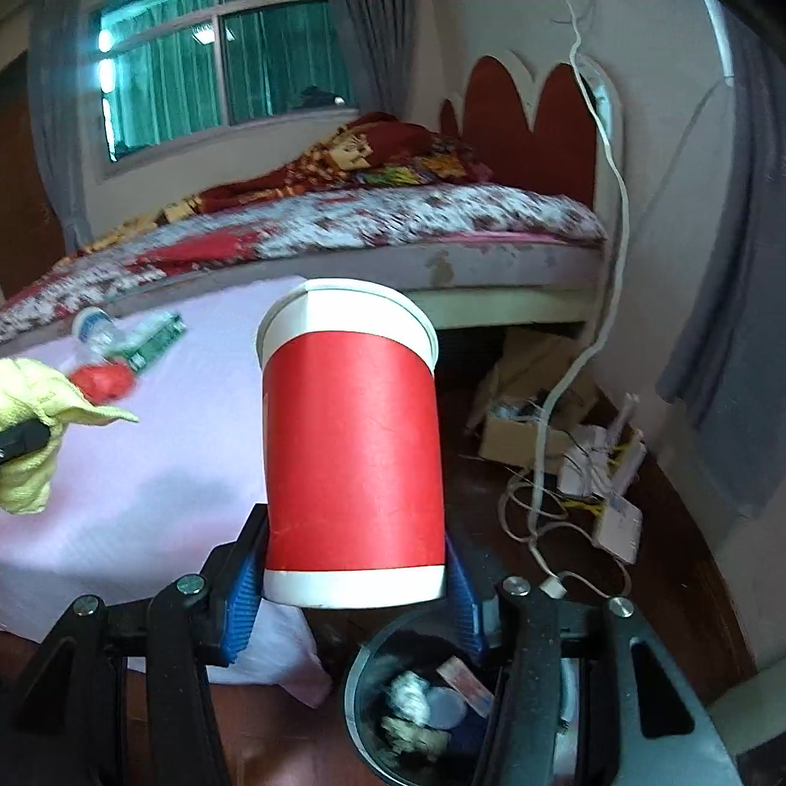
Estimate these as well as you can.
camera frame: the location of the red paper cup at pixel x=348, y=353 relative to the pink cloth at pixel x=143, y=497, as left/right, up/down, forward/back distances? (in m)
0.170 m right, then 0.083 m up, then 0.178 m back
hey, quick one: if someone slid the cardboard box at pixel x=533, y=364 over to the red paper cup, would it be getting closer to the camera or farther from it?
Closer
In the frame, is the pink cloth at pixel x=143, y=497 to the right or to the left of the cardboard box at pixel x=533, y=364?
Left
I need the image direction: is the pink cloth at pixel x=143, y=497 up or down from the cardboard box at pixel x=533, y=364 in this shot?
Down
